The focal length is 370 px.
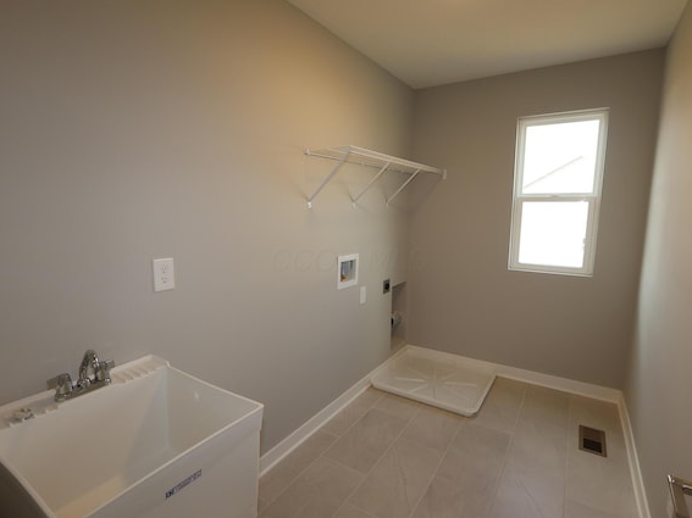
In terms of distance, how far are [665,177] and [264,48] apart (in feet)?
7.47

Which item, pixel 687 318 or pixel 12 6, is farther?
pixel 687 318

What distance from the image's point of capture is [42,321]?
1.16 meters

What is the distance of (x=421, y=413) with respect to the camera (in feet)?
8.73

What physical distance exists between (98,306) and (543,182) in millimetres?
3110

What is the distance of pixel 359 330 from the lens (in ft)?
9.39

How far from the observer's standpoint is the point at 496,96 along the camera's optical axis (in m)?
3.01

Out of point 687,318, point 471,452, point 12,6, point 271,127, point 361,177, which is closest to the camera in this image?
point 12,6

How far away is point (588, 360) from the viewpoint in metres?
2.88

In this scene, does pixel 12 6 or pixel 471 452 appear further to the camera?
pixel 471 452

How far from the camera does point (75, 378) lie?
4.07ft

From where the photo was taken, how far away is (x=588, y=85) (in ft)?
8.76

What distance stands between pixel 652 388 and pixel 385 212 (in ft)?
6.64

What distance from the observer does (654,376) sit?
181 cm

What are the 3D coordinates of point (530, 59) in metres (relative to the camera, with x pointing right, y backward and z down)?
(1.34, -2.65, -1.46)

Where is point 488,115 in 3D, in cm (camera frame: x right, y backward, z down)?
(120, -306, -121)

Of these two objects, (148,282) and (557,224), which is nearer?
(148,282)

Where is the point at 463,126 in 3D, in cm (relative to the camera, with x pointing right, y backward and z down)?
(102, -318, -116)

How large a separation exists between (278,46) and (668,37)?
2.40m

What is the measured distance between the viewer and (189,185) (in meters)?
1.55

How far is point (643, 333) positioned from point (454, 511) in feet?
5.04

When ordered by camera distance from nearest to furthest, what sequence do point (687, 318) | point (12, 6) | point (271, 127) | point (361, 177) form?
point (12, 6) < point (687, 318) < point (271, 127) < point (361, 177)

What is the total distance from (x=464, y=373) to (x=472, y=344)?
28 cm
